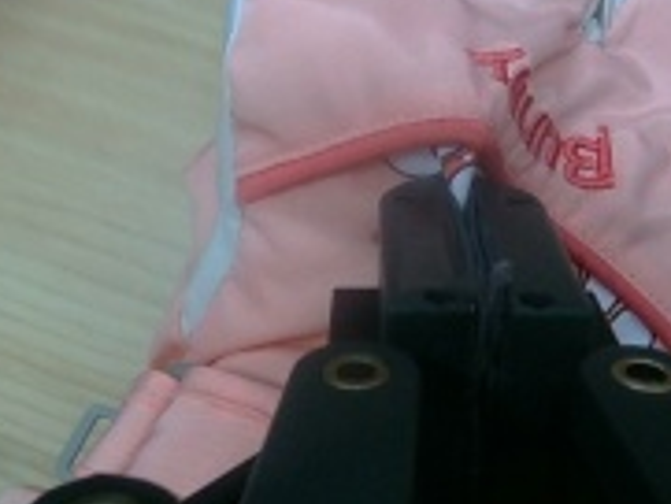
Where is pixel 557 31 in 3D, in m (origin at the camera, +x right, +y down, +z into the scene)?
(0.032, -0.032, 0.112)

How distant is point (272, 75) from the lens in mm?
107

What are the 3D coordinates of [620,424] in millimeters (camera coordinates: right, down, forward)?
(23, 14, 65)

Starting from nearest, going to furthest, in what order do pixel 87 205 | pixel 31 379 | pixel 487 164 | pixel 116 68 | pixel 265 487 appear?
1. pixel 265 487
2. pixel 487 164
3. pixel 31 379
4. pixel 87 205
5. pixel 116 68

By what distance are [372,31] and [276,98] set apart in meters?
0.016

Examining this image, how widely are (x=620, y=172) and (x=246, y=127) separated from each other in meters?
0.053

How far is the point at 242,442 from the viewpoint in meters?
0.099

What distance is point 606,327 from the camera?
3.05 inches

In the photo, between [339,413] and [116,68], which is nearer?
[339,413]

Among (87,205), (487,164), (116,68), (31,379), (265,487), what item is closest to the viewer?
(265,487)

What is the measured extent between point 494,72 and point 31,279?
0.617 feet

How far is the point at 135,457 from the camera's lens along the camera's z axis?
0.099m

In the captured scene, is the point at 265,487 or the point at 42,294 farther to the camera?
the point at 42,294

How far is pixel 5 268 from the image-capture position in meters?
0.257

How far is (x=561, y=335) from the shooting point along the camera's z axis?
7.5cm

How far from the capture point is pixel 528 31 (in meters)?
0.111

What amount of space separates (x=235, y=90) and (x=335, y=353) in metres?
0.048

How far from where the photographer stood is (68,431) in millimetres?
226

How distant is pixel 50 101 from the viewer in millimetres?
290

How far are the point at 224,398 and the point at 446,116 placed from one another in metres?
0.046

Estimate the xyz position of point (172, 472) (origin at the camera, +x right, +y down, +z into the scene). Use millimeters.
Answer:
(-19, 26, 97)

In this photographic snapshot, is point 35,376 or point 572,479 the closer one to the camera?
point 572,479

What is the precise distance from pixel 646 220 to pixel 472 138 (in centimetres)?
2.8
